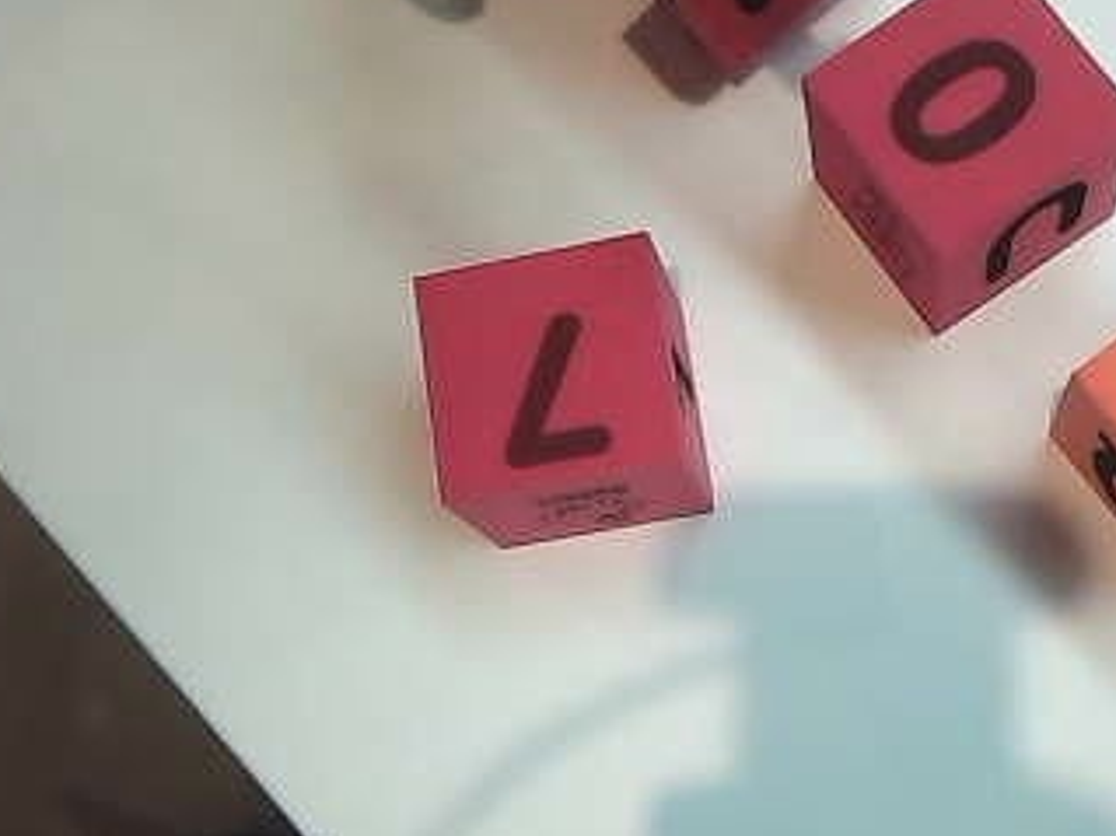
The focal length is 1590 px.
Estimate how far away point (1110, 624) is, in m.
0.35
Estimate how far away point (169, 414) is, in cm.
38.6
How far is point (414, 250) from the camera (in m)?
0.39
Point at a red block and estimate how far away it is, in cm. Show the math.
Position in the image: (970, 131)
Endpoints: (851, 220), (1089, 55)
Size in pixels = √((1089 - 851)² + (220 - 55)²) = 290 px
Real size ≈ 6.2 cm
Distance = focal length · real size / size in pixels = 1590 · 6.2 / 290 = 34.0 cm
